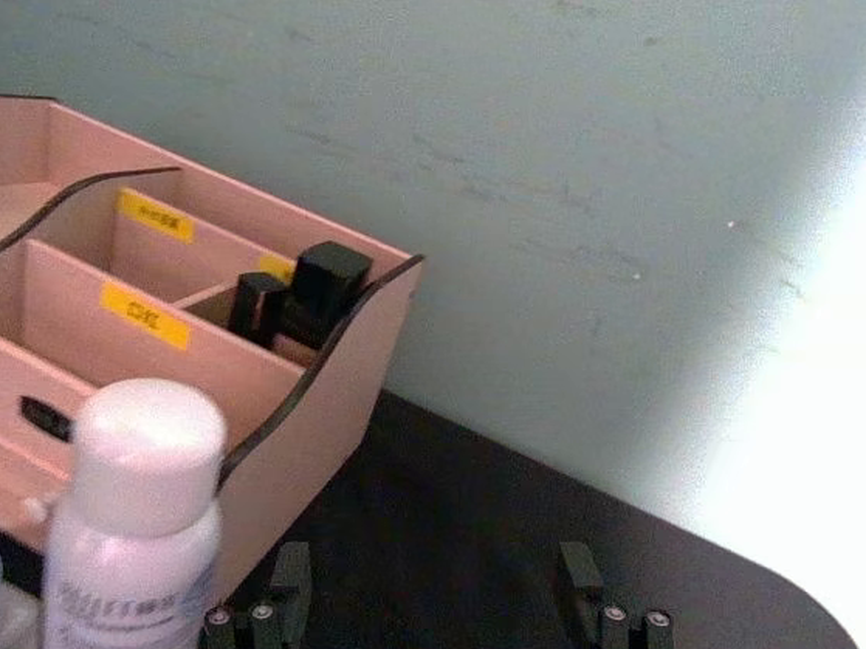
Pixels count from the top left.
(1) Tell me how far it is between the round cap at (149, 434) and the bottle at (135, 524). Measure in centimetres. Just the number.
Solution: 2.2
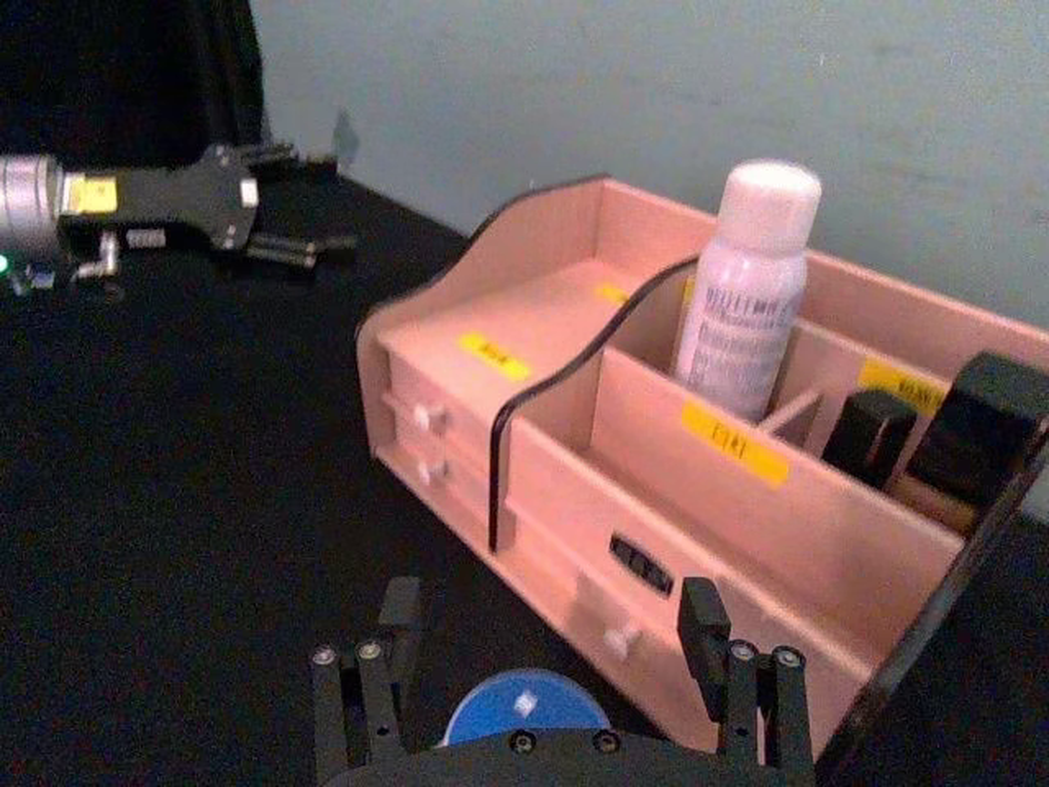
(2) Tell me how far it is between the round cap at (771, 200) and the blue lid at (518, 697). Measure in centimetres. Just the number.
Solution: 19.7
